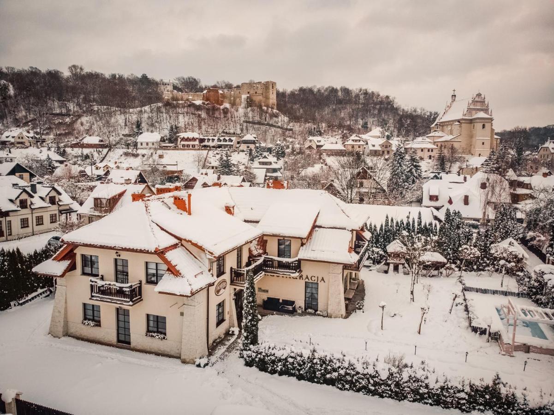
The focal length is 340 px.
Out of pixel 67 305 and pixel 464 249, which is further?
pixel 464 249

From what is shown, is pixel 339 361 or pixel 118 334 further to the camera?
pixel 118 334

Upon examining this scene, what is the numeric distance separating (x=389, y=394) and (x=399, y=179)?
41.8m

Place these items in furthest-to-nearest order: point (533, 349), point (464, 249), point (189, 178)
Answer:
1. point (189, 178)
2. point (464, 249)
3. point (533, 349)

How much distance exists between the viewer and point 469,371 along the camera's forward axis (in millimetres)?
11609

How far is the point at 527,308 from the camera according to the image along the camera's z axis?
44.2ft

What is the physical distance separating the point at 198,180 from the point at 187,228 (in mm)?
42551

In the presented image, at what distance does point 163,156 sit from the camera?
244 feet

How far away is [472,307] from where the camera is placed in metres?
16.2

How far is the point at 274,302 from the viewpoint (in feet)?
56.3

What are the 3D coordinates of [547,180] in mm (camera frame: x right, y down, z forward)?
(27132, -2658, 33719)

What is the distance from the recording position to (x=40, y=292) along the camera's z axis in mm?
17938

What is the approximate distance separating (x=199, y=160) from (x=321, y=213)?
193ft

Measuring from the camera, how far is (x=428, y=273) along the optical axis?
22672 mm

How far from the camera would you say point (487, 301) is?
56.2 feet

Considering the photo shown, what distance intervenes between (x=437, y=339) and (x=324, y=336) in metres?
4.65

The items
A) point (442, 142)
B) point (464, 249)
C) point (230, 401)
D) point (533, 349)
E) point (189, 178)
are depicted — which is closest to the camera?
point (230, 401)

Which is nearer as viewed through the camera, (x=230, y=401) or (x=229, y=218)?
(x=230, y=401)

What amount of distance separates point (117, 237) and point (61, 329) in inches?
199

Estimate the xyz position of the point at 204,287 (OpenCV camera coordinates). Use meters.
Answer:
(-2.53, 2.78, 11.77)

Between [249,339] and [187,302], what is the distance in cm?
262

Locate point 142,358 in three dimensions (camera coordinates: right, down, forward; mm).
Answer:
(-5022, 5616, 12547)

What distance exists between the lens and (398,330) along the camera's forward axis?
14641mm
